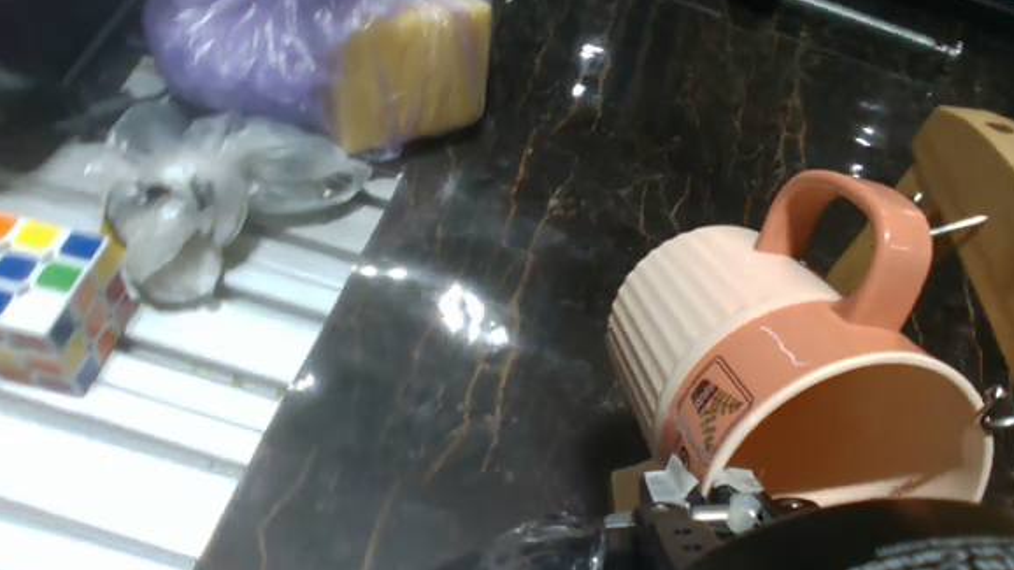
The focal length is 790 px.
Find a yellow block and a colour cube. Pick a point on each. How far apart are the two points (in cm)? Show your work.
Yellow block: at (409, 90), depth ≈ 43.5 cm
Colour cube: at (62, 307), depth ≈ 32.2 cm
Difference in the image plane ≈ 16.9 cm
Depth difference = 43.5 - 32.2 = 11.3 cm
Straight-line distance = √(difference in the image plane² + depth difference²) = √(16.9² + 11.3²) = 20.3 cm
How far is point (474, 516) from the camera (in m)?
0.362
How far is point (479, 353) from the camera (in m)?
0.411
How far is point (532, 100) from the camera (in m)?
0.530
